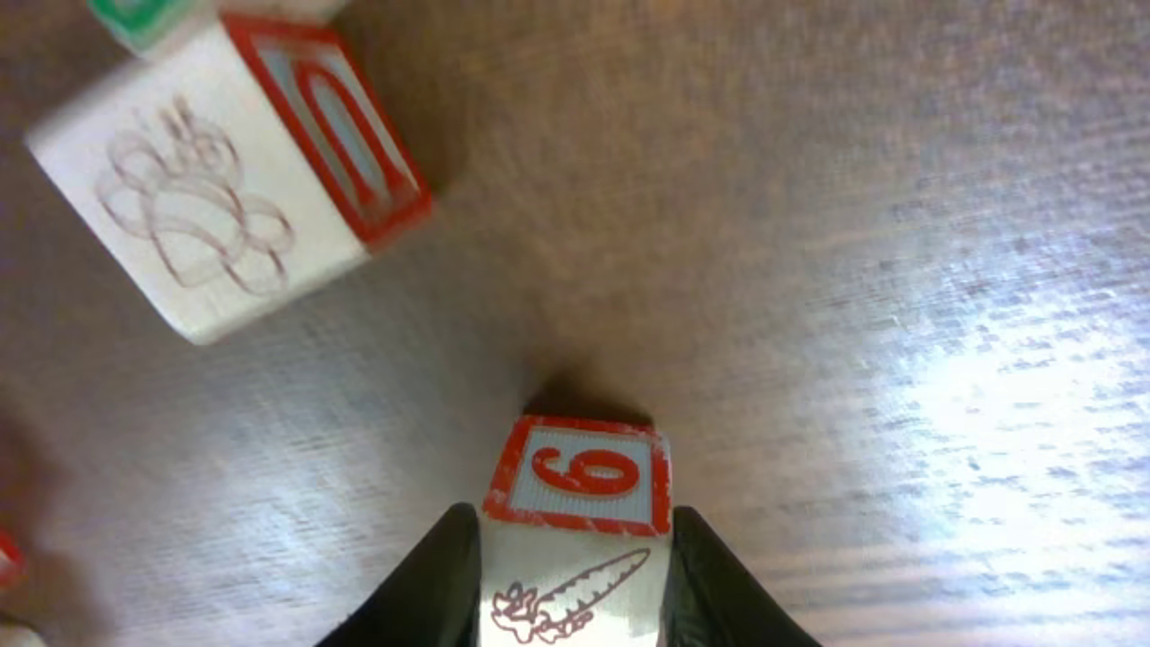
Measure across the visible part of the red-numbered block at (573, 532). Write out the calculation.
Real size ≈ 2.7 cm
Edges: (482, 531), (669, 535)
Size in the image = √((669 − 482)² + (535 − 531)²) = 187 px
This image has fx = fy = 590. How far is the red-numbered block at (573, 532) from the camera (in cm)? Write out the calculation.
Depth = focal length × real size / size in the image = 590 × 2.7 / 187 = 8.5 cm
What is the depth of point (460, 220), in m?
0.099
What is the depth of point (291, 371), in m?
0.113
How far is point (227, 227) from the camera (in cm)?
7.0
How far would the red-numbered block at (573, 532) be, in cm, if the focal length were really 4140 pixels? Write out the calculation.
Depth = focal length × real size / size in the image = 4140 × 2.7 / 187 = 59.8 cm
